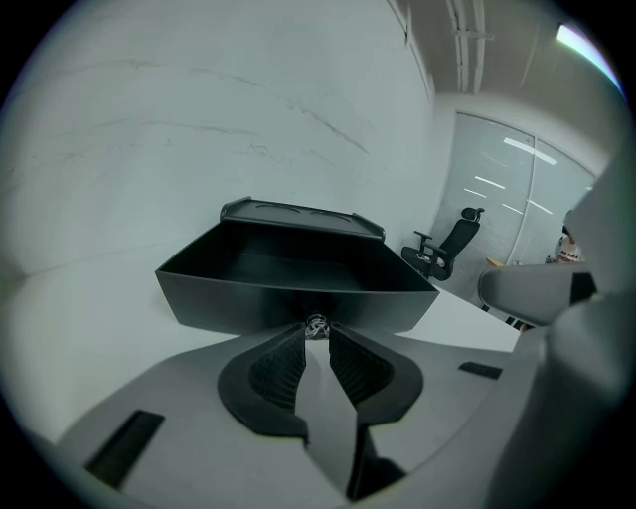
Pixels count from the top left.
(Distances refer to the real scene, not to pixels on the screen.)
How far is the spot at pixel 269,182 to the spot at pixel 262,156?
56 millimetres.

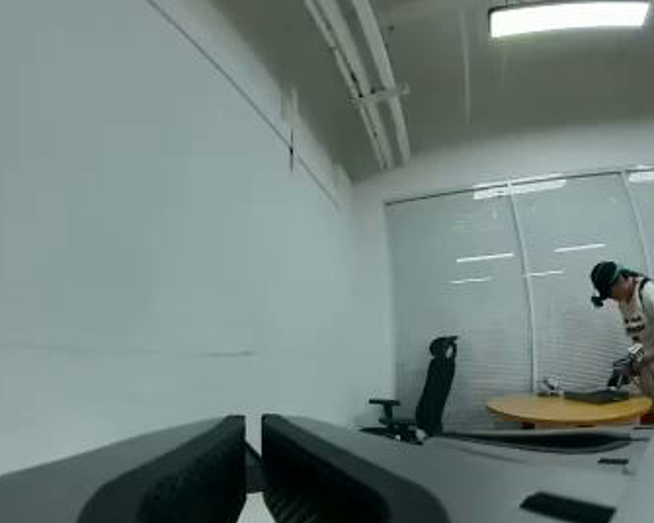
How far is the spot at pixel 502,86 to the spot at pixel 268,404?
3528 millimetres.

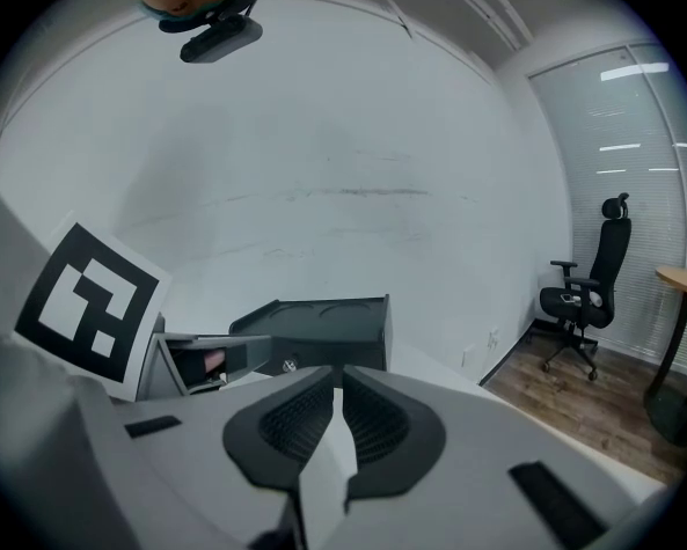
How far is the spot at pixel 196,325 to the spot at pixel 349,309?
322 millimetres.

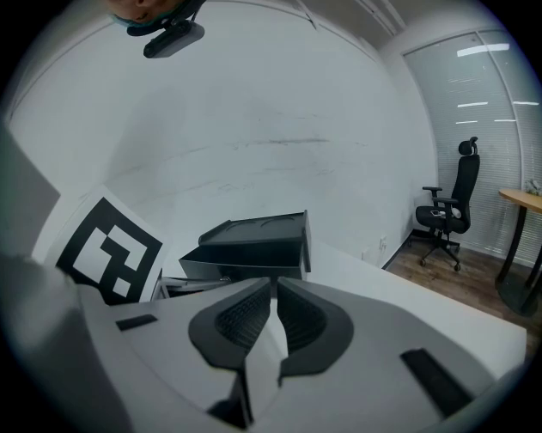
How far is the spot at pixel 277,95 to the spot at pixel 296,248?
518 millimetres.

